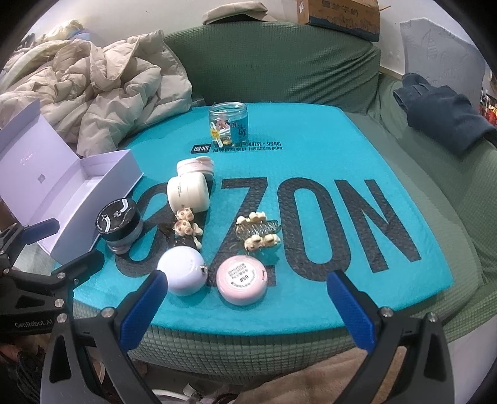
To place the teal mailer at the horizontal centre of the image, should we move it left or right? Left
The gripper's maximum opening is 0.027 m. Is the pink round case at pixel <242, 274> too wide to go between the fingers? Yes
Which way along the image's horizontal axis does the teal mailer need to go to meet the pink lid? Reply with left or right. Left
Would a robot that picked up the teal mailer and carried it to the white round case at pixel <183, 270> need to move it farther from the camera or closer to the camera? Closer
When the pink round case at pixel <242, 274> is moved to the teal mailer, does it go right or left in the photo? Right
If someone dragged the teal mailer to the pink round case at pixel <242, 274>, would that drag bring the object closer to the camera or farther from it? Closer
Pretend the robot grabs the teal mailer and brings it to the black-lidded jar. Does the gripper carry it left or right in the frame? Left
